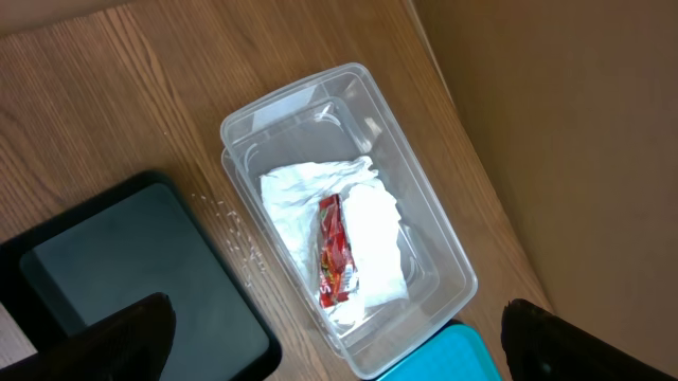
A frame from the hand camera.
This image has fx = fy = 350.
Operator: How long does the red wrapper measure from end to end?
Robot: 5.1 inches
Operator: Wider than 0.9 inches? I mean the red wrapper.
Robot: Yes
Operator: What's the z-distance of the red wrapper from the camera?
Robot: 16.3 inches
